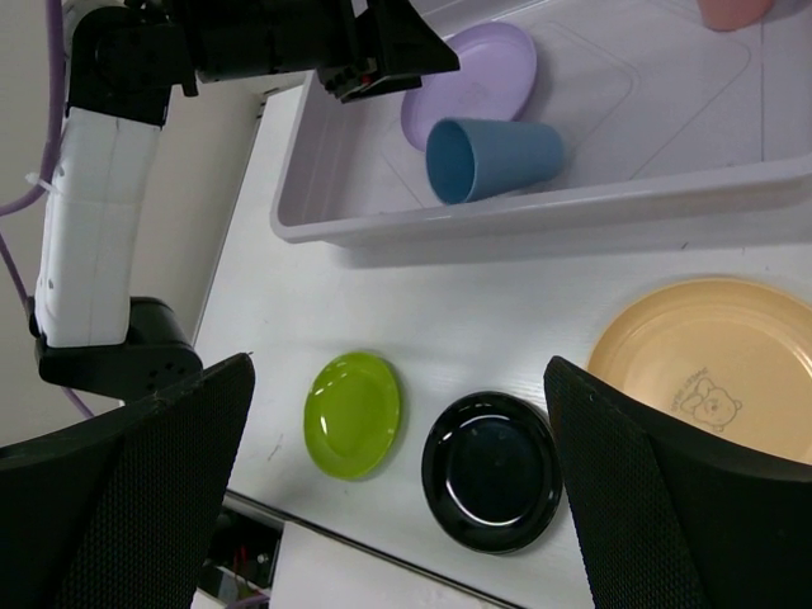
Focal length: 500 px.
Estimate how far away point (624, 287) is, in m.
0.47
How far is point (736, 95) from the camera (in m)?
0.47
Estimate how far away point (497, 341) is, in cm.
53.4
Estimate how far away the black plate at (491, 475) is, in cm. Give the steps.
Actual size: about 14.8 cm
Edge pixels: (471, 394), (509, 551)
Size in the image = sqrt((509 - 471)^2 + (551 - 394)^2) = 162 px
Depth = focal length * actual size / size in the image = 500 * 14.8 / 162 = 45.7 cm
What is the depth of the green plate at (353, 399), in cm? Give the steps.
Actual size: about 15.0 cm
Edge pixels: (352, 353), (352, 478)
Size in the image = 478 - 353 = 125 px
Depth = focal length * actual size / size in the image = 500 * 15.0 / 125 = 60.0 cm
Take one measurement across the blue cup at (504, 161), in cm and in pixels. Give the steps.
Actual size: about 15.0 cm
Edge pixels: (426, 161), (563, 161)
Size in the image = 563 - 426 = 137 px
